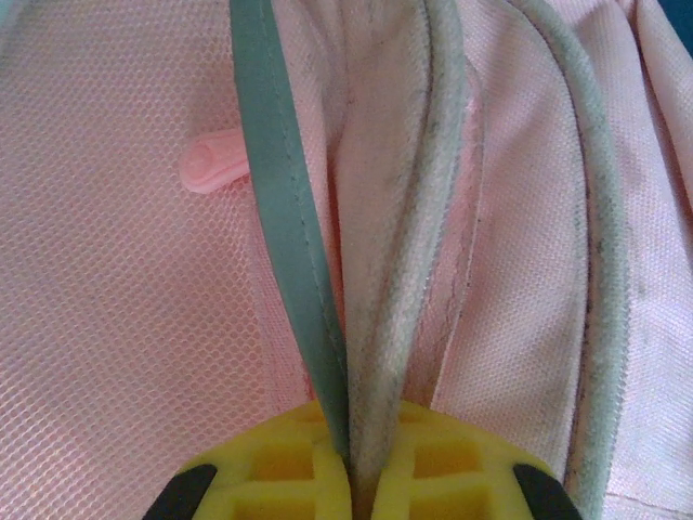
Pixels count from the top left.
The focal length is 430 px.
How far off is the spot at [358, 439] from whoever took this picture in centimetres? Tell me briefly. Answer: The depth is 7.2cm.
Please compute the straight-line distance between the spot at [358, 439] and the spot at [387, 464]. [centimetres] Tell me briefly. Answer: 0.9cm
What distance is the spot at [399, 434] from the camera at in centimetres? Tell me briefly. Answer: About 7.3cm.
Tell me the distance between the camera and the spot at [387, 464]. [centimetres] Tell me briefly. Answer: Roughly 6.4cm.
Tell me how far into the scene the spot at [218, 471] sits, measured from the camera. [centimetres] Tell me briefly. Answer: Looks like 6.2cm.
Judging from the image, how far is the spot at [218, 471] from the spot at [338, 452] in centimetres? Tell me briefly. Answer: The distance is about 1.8cm.
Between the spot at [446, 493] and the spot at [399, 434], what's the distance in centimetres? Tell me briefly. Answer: I get 1.5cm.
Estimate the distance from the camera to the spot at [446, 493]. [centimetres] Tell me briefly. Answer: Its depth is about 5.9cm.
